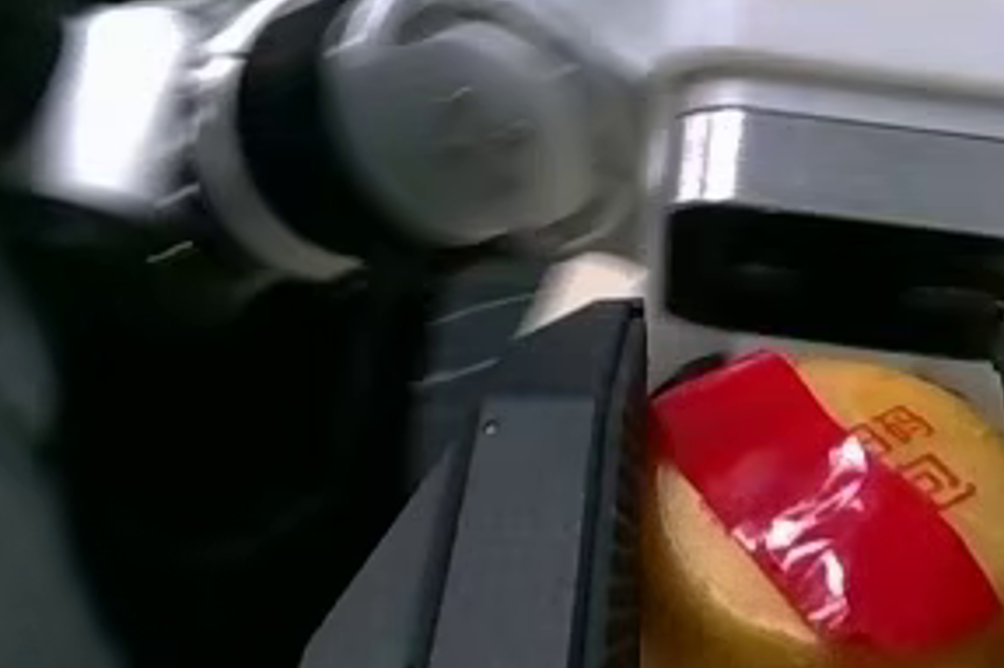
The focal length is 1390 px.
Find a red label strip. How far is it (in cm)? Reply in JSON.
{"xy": [848, 536], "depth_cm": 8.7}
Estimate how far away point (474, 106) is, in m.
0.244
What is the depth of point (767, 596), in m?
0.085
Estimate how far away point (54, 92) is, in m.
0.302
